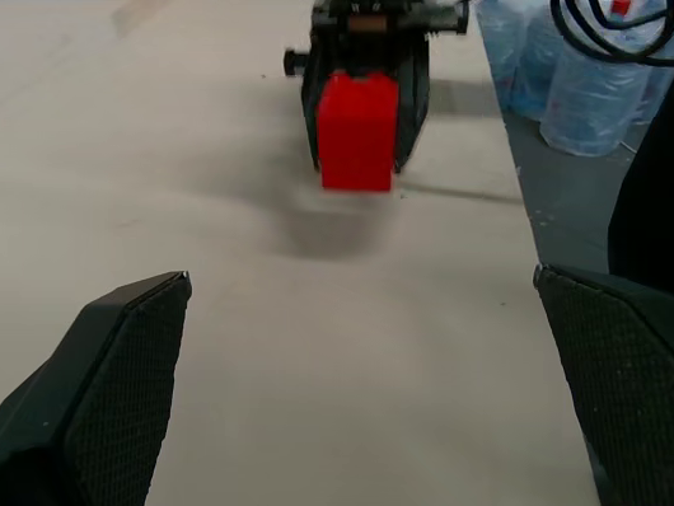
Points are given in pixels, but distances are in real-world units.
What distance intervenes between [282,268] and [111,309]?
0.506ft

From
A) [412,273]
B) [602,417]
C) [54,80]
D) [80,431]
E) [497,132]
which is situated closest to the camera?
[80,431]

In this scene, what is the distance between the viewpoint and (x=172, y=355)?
0.089 meters

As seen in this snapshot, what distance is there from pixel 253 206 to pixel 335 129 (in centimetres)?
8.0

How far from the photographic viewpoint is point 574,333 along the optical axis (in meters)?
0.090

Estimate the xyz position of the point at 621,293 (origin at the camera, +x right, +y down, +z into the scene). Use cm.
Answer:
(4.4, 0.6, 7.9)

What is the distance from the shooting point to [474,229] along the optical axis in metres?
0.248

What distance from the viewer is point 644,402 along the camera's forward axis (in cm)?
7.0

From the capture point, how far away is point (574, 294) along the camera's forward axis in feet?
0.296

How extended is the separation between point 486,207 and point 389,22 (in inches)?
4.11

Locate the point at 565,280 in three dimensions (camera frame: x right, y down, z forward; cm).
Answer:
(4.2, 0.5, 9.3)

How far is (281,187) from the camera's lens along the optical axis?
27.9cm

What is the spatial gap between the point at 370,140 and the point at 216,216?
97mm

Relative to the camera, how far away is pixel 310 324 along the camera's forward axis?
0.202 metres

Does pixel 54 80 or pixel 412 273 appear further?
pixel 54 80

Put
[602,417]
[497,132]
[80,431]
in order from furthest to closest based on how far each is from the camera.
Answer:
[497,132] → [602,417] → [80,431]

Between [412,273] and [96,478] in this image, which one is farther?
[412,273]

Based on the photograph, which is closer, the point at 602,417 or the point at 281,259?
the point at 602,417

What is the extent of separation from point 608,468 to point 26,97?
1.527 feet

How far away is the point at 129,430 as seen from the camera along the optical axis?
69mm

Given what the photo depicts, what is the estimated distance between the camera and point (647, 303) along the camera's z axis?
7.5 cm

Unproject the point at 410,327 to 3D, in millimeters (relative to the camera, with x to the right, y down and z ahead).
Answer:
(29, 30, 200)
